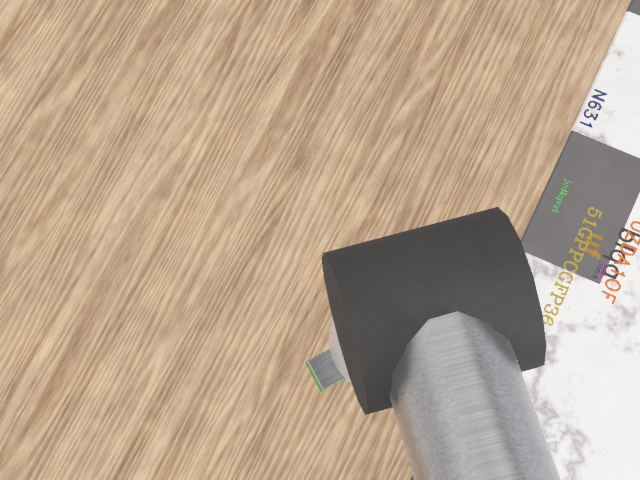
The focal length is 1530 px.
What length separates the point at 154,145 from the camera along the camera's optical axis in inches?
90.51

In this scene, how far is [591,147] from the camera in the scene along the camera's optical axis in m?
1.28

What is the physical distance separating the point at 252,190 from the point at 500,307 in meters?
1.60

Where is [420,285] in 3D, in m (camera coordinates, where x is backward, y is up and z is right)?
(-0.682, -0.020, 0.045)

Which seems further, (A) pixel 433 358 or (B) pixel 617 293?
(B) pixel 617 293

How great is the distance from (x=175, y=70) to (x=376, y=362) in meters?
1.72

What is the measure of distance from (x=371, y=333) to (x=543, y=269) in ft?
1.92

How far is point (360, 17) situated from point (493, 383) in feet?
5.80

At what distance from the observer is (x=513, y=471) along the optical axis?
0.63 m

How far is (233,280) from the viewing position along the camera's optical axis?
221.6 cm

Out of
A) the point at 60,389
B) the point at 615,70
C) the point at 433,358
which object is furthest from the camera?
the point at 60,389

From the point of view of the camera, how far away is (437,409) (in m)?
0.65

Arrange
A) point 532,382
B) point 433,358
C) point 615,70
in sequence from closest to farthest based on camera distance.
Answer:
point 433,358 < point 532,382 < point 615,70

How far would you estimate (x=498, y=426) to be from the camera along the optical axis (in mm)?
641

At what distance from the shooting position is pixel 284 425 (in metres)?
2.13

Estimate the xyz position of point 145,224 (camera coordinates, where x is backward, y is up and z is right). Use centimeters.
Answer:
(-225.1, 2.3, -25.7)

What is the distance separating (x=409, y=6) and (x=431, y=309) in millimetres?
1753

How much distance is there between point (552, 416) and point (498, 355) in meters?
0.54

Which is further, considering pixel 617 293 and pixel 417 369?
pixel 617 293

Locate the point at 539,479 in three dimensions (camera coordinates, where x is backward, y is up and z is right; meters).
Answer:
(-0.629, -0.099, 0.090)

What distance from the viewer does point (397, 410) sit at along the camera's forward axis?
26.76 inches

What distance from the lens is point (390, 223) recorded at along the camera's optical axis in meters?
2.25

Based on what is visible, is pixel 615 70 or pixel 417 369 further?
pixel 615 70
